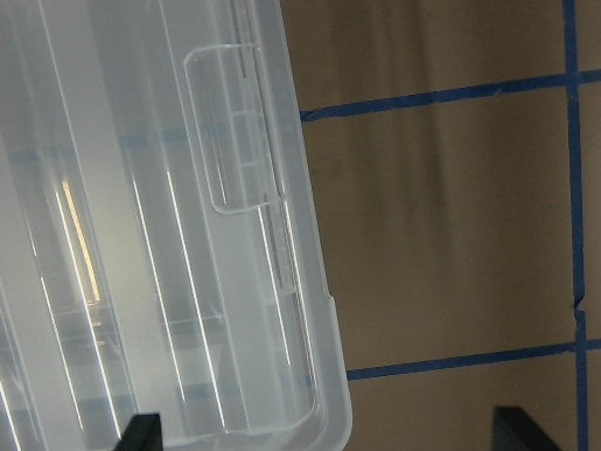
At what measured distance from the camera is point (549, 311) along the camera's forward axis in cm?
49.7

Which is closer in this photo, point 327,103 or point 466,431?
point 327,103

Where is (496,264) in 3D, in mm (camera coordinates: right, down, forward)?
(174, 35, 487)

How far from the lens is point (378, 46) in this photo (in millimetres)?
450

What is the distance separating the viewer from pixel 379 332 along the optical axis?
0.497 meters

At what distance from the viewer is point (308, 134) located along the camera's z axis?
462mm

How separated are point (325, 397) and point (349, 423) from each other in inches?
0.81

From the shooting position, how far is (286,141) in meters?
0.288

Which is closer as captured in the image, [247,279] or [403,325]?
[247,279]

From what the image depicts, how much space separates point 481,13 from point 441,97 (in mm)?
73

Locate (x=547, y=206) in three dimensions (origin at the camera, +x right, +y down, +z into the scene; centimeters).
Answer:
(21.5, -1.7, 47.8)

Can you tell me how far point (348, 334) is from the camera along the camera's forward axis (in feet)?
1.629

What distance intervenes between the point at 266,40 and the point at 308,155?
0.626 ft

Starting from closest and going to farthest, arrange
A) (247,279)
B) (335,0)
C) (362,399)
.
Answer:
(247,279) < (335,0) < (362,399)

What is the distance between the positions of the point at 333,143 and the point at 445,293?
0.553 ft

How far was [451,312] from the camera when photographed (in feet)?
1.623

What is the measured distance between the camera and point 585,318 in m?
0.499

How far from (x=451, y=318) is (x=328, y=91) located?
0.230 meters

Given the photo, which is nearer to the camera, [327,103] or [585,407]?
[327,103]

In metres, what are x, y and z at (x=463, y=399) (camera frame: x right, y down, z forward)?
(0.152, 0.162, 0.511)

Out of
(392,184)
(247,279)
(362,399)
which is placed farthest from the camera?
(362,399)

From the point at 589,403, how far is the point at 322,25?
1.385 feet

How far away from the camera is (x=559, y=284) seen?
492 mm
